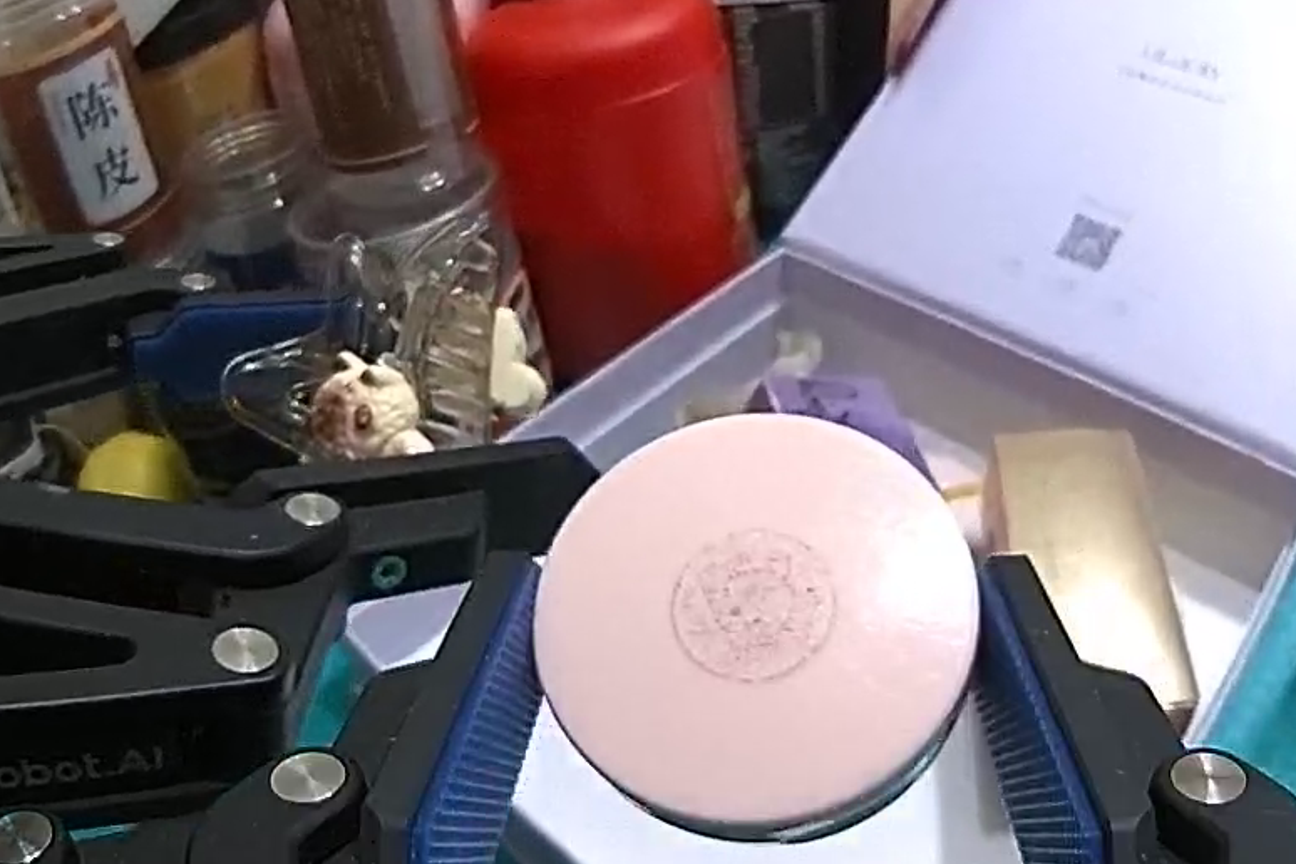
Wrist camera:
Is the pixel column number of the box @ x=1082, y=221 lower than that of the image's centre column?

no

After spinning the image half a turn, is the box @ x=1082, y=221 on the right-hand side?

no

